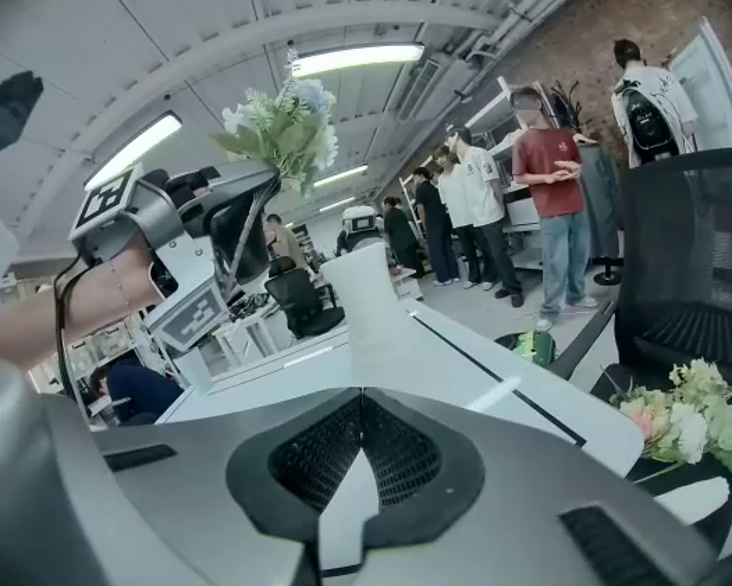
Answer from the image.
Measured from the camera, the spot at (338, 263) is 169 mm away.
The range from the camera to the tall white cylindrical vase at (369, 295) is 172 mm.
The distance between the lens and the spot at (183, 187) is 127 mm.
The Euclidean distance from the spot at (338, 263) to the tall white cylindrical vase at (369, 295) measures 36 mm.
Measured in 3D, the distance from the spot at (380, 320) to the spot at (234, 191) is 167 mm.
